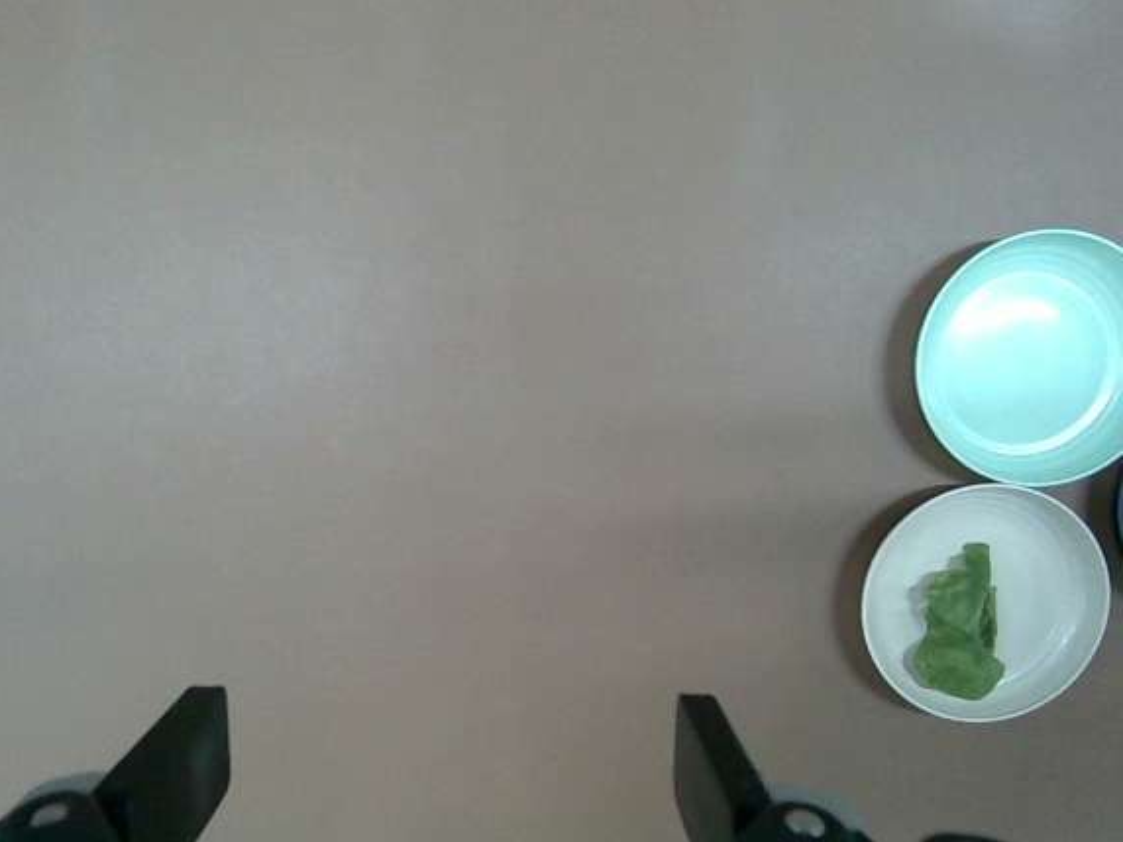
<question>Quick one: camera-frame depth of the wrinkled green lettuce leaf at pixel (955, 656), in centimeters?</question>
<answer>60.6 centimeters</answer>
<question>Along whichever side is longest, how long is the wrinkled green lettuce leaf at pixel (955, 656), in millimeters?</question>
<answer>105 millimeters</answer>
